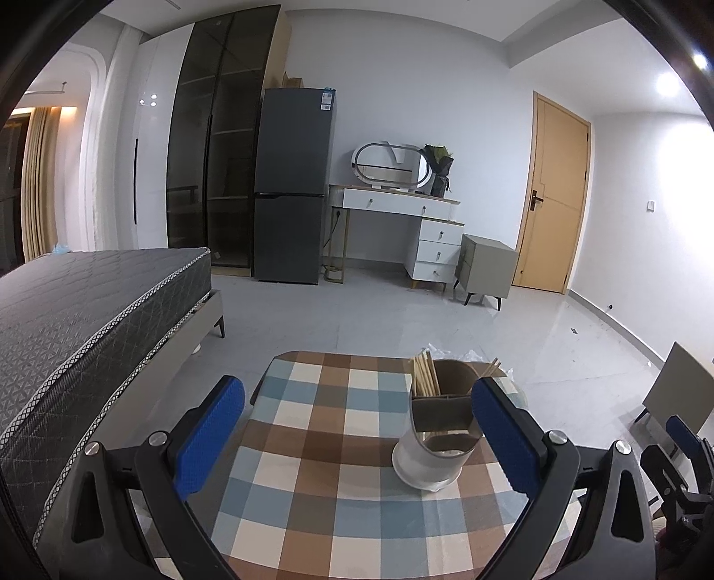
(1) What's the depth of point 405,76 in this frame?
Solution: 5.7 ft.
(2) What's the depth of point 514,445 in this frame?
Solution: 0.2 ft.
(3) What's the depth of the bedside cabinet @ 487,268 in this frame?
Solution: 5.9 ft.
